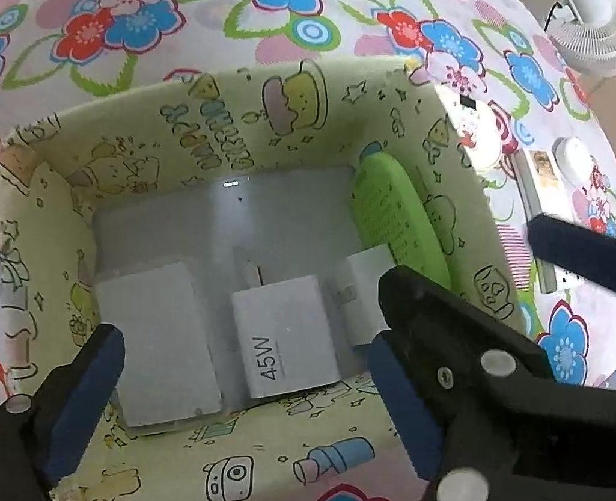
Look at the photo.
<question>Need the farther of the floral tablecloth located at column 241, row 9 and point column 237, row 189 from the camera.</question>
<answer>The floral tablecloth located at column 241, row 9.</answer>
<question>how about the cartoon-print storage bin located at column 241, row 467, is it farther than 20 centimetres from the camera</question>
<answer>No.</answer>
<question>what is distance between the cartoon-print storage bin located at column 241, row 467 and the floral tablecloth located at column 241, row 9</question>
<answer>33.0 centimetres.</answer>
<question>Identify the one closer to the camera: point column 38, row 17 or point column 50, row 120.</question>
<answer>Point column 50, row 120.</answer>
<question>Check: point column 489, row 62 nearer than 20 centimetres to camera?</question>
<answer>No.</answer>
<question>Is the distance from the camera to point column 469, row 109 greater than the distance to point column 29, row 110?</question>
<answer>Yes.</answer>
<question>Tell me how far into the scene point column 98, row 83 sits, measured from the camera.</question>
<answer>22.6 centimetres.</answer>
